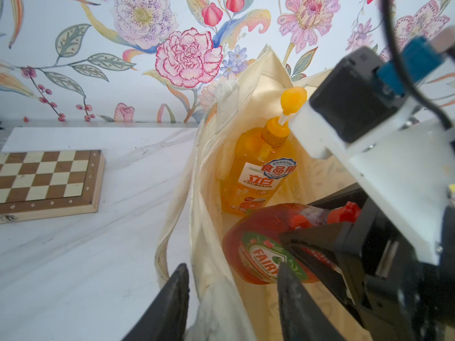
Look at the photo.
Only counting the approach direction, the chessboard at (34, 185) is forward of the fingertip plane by 21.9 centimeters.
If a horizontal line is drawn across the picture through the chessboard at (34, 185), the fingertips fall below it.
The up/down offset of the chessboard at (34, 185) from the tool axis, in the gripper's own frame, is 9.0 centimeters down.
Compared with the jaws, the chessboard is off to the left.
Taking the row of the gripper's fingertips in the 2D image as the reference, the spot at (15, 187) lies above it.
